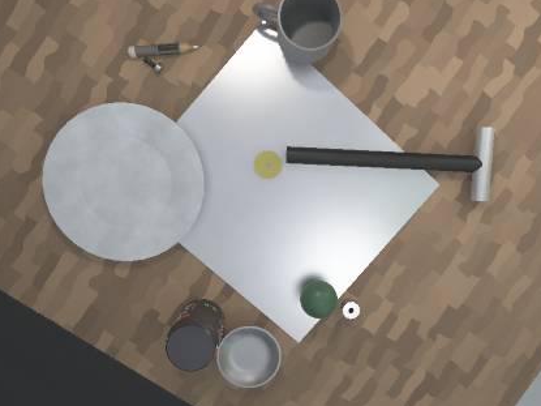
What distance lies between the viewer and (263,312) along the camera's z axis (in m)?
0.802

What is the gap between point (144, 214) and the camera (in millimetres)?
786

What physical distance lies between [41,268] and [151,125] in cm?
27.1

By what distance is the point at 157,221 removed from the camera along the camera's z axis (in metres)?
0.785

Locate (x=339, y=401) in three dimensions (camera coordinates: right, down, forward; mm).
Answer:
(111, 318, 815)

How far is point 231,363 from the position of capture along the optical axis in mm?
805

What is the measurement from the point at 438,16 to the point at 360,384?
58.1 cm

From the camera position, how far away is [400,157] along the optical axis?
0.761 meters

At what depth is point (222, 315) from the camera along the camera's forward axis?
2.569ft

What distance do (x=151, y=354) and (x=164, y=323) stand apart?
2.11 inches

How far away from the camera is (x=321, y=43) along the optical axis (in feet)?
2.522

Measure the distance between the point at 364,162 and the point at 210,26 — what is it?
0.299 m

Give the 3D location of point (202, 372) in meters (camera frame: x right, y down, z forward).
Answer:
(-0.106, 0.265, 0.811)

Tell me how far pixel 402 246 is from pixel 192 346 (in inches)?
13.81

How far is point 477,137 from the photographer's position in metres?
0.765

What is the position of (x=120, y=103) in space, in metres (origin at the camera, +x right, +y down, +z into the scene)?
(-0.213, -0.141, 0.764)

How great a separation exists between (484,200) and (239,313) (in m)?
0.412

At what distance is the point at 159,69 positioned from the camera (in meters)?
0.763
